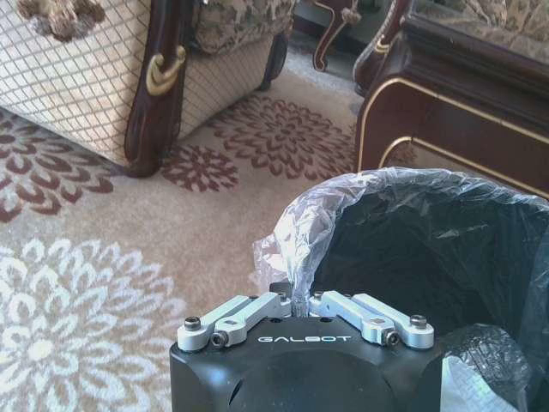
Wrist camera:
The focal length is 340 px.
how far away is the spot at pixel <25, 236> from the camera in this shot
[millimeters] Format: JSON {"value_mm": 626}
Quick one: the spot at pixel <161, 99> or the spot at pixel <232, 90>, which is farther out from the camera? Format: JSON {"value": "spot at pixel <232, 90>"}
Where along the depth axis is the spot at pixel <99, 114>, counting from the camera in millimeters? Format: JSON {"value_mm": 687}
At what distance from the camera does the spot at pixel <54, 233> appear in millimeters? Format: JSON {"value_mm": 648}
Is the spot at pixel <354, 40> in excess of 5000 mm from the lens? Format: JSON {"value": false}
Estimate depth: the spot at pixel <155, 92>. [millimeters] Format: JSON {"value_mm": 691}
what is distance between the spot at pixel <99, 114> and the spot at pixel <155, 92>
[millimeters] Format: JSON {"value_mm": 123}
